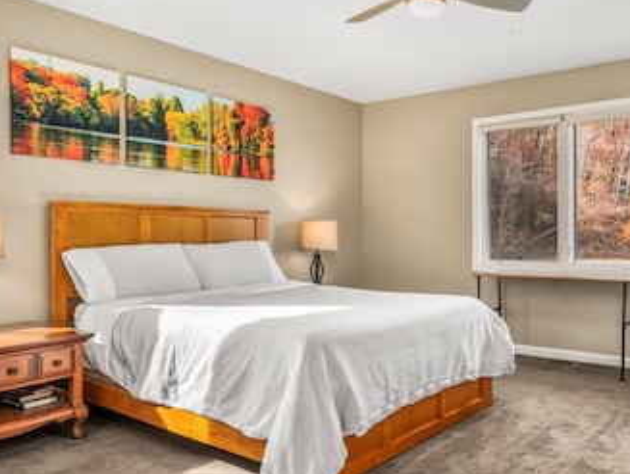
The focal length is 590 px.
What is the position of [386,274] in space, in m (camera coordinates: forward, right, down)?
(6.12, 0.77, 0.39)

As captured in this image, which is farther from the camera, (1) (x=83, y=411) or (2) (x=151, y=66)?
(2) (x=151, y=66)

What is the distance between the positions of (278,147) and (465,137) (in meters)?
1.77

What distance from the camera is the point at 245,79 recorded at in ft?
17.1

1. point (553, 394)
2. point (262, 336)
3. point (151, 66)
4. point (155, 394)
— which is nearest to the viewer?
point (262, 336)

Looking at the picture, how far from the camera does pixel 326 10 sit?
3.83 meters

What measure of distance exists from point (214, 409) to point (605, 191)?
3.62 m

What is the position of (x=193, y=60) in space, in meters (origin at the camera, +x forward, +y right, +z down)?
(4.85, -0.91, -1.39)

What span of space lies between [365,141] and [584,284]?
277cm

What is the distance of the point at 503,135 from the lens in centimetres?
530

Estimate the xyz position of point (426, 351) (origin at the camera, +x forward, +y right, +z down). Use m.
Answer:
(2.96, 0.58, 0.59)

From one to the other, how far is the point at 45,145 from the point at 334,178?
8.99 feet

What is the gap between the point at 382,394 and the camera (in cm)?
267

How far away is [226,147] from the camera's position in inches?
199

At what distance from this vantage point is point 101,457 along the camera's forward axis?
315 cm

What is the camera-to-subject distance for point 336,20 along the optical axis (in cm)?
400

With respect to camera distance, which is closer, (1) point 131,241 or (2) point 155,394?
(2) point 155,394

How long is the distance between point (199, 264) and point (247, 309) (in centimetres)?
125

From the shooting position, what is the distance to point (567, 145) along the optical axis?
4.82 metres

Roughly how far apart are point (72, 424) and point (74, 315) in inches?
27.4

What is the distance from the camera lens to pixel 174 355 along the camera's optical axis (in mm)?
3062

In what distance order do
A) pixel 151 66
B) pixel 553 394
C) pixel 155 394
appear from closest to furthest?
pixel 155 394
pixel 553 394
pixel 151 66
